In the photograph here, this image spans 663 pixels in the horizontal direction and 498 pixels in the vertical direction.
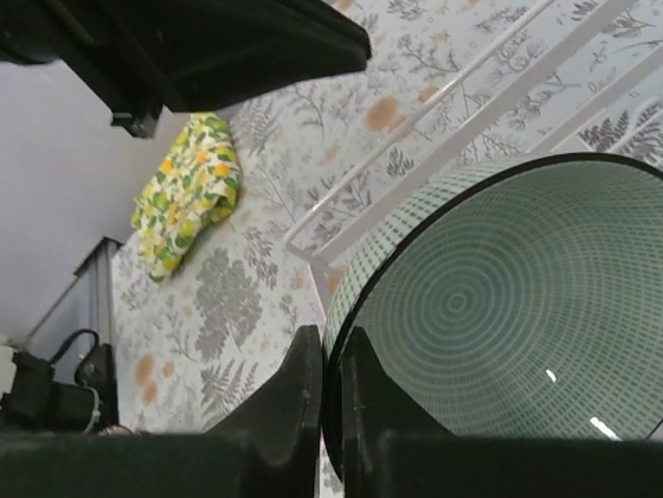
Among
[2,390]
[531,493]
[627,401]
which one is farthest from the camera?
[2,390]

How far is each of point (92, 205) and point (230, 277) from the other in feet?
1.182

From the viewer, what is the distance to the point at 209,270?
0.642 meters

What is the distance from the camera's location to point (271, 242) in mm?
581

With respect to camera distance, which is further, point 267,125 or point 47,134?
point 47,134

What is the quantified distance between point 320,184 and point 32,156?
0.458 m

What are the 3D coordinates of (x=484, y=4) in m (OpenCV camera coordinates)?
(0.142, -0.226, 0.507)

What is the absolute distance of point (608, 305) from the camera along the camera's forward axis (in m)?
0.167

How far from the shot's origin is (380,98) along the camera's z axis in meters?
0.556

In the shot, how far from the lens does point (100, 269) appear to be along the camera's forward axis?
86.5 cm

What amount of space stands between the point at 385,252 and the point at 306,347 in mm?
27

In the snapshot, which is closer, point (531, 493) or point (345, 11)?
point (531, 493)

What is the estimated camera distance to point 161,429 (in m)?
0.577

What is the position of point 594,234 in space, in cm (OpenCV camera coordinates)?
(7.7, -0.4, 15.9)

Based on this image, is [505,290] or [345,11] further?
[345,11]

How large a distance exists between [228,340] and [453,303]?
421mm

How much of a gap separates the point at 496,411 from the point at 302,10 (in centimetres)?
16.2

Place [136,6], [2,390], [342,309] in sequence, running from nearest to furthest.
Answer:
[342,309], [136,6], [2,390]

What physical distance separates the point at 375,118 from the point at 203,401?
33.2 centimetres

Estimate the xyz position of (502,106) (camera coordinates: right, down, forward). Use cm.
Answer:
(9.7, -8.1, 31.0)

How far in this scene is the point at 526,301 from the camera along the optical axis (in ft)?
0.577

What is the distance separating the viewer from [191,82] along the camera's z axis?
230mm

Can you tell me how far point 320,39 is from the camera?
21.4 cm
